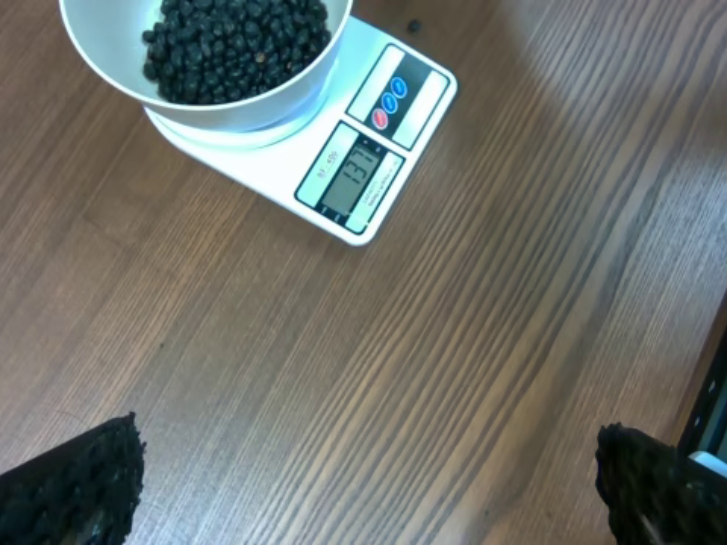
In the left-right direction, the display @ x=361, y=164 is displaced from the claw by 14 millimeters left.
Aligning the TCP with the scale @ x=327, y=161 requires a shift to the left.
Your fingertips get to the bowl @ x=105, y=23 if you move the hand 169 millimeters left, 79 millimeters up and 263 millimeters forward.
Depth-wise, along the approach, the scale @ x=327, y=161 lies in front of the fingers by 272 millimeters.
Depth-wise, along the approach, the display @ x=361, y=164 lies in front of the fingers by 276 millimeters.
